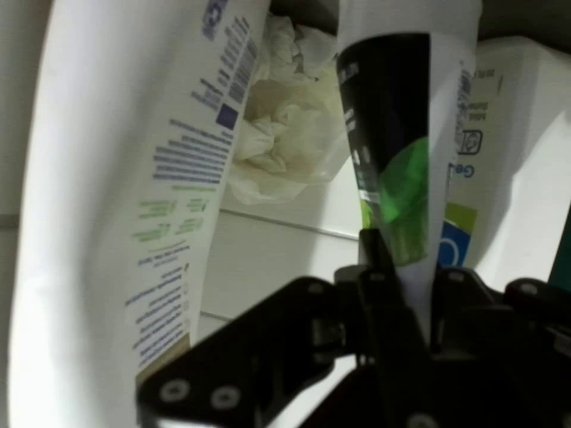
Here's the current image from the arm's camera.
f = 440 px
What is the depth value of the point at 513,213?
16.6 centimetres
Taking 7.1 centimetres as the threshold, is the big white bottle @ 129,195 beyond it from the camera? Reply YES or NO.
YES
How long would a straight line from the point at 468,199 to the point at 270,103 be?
11.1 centimetres
